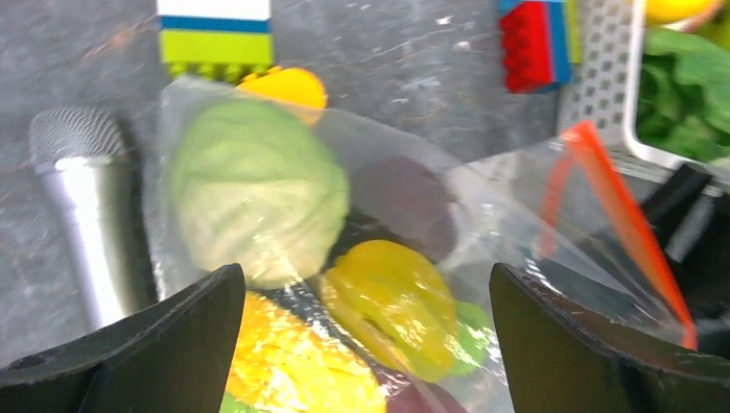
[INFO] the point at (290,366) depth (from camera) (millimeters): 227
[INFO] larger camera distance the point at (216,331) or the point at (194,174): point at (194,174)
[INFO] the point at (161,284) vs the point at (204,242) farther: point at (161,284)
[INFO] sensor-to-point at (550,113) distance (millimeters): 384
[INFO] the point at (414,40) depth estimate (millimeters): 351
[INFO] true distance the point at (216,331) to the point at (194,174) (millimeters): 103
